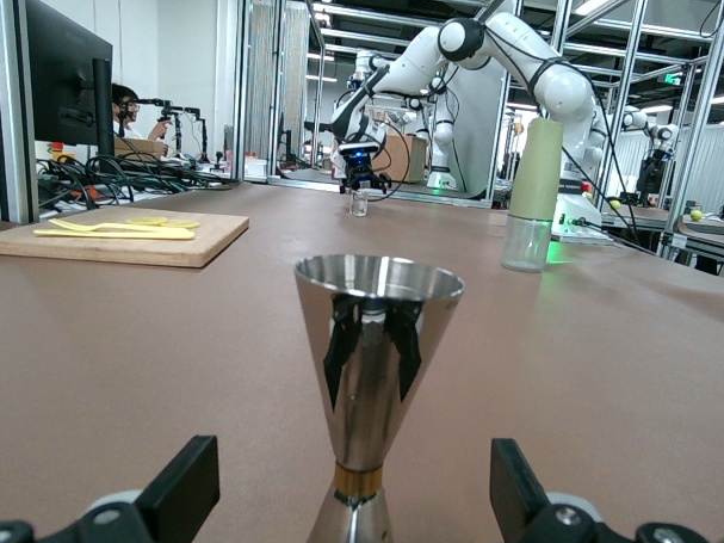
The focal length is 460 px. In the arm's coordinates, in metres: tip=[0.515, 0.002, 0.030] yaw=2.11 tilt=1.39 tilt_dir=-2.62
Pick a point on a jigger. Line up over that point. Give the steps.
Jigger: at (377, 313)
Going straight down, the gripper lands at: (356, 445)
Gap right in the image ≈ 0.002 m
Gap up in the image ≈ -0.039 m, after correcting for the viewing angle (in raw pixels, the point is above the landing spot)
Image right, in the arm's axes = (cos(yaw), sin(yaw)) = (cos(2.11), sin(2.11)) = (-0.513, 0.858)
Image up, in the arm's axes = (-sin(yaw), cos(yaw)) = (-0.858, -0.513)
Move = gap right · image right + gap up · image up = 0.002 · (-0.513, 0.858) + (-0.039) · (-0.858, -0.513) = (0.032, 0.022) m
New position = tip + move = (0.515, 0.002) + (0.032, 0.022) = (0.547, 0.024) m
Distance to move = √(0.032² + 0.022²) = 0.039 m
Lined up before moving (within 0.02 m)? 0.039 ≥ 0.02, so no
